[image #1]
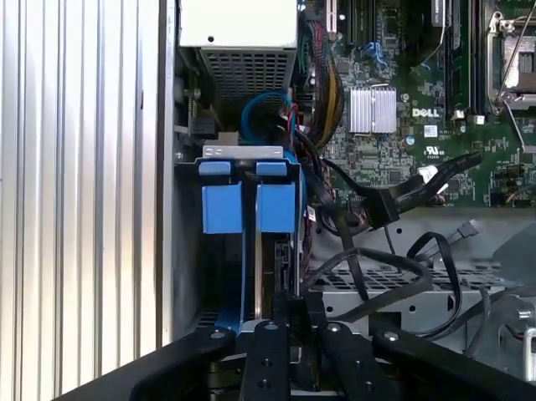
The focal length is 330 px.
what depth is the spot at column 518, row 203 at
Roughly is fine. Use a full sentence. Seen from the camera, the spot at column 518, row 203 lies at a depth of 13 inches.
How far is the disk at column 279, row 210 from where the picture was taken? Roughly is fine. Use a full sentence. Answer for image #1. The disk at column 279, row 210 is at a depth of 7 inches.
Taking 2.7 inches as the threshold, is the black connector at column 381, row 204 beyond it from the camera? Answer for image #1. yep
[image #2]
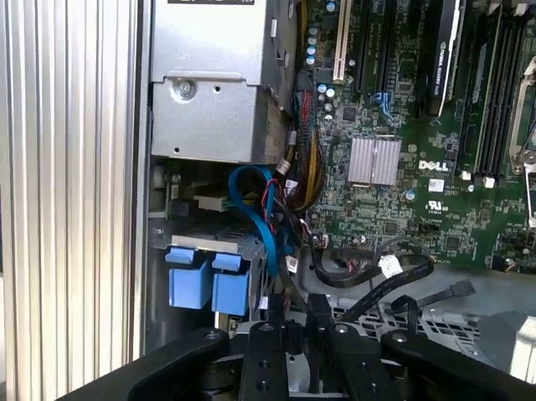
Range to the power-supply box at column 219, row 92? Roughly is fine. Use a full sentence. The distance from the camera to the power-supply box at column 219, row 92 comes out to 7 inches.
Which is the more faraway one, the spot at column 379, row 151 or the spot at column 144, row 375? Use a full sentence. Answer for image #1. Comparing how far the spot at column 379, row 151 and the spot at column 144, row 375 are from the camera, the farther is the spot at column 379, row 151.
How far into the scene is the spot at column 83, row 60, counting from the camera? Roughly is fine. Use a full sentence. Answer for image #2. Seen from the camera, the spot at column 83, row 60 lies at a depth of 15 inches.
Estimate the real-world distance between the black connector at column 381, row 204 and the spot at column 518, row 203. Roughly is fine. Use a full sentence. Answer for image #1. The real-world distance between the black connector at column 381, row 204 and the spot at column 518, row 203 is approximately 11 inches.
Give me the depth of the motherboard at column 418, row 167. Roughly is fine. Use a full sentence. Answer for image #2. Along the camera's viewing axis, the motherboard at column 418, row 167 is 12 inches out.
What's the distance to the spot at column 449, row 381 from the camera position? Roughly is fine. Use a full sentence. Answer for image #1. Looking through the camera, the spot at column 449, row 381 is about 3 inches away.
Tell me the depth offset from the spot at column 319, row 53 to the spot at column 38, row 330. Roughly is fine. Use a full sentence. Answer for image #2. The spot at column 38, row 330 is more remote from the camera than the spot at column 319, row 53 by 5 inches.
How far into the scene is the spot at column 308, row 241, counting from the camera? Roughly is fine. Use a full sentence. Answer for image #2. The distance between the lens and the spot at column 308, row 241 is 13 inches.
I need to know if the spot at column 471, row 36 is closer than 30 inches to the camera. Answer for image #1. yep
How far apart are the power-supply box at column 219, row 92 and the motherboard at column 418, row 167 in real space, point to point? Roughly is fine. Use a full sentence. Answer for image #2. A string stretched from the power-supply box at column 219, row 92 to the motherboard at column 418, row 167 would measure 8 inches.
